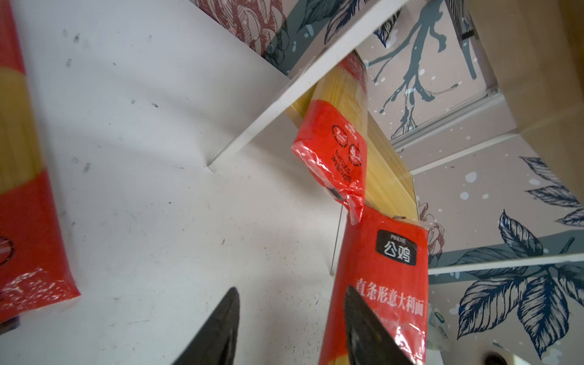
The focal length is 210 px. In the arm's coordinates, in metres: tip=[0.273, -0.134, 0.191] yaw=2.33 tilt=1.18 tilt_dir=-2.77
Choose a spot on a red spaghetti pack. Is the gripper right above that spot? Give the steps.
Red spaghetti pack: at (388, 284)
Spot straight below the gripper: (166, 309)
Error right in the picture ≈ 0.118 m
Error up in the picture ≈ 0.012 m
Picture right, in the arm's axes = (cos(yaw), sin(yaw)) = (cos(2.33), sin(2.33)) = (-0.688, 0.725)
Picture up, in the arm's axes = (-sin(yaw), cos(yaw)) = (-0.725, -0.688)
Move = error right × picture right + error up × picture up = 0.118 × (-0.688, 0.725) + 0.012 × (-0.725, -0.688) = (-0.090, 0.077) m
Goal = tip + move = (0.273, -0.134) + (-0.090, 0.077) = (0.183, -0.057) m
Length of the move = √((-0.090)² + 0.077²) = 0.118 m
Lined up (within 0.02 m)? 0.118 ≥ 0.02, so no
